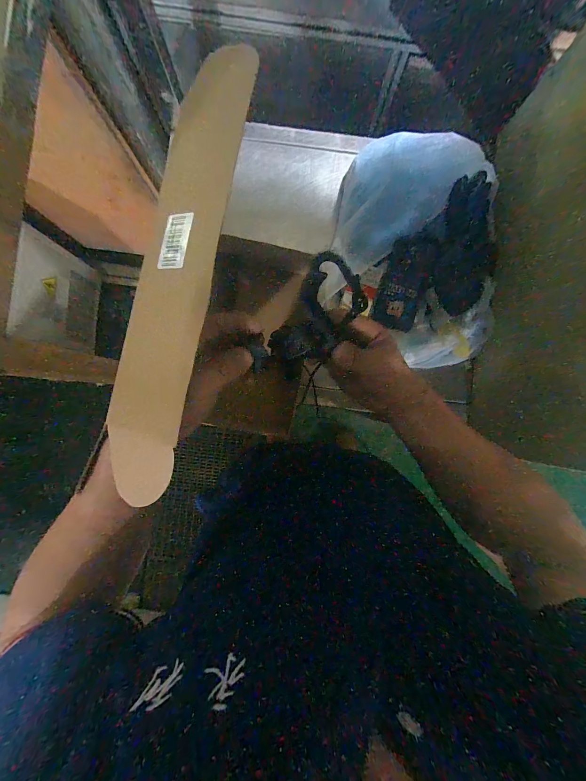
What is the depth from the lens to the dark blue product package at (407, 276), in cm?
58.5
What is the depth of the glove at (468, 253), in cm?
56.2
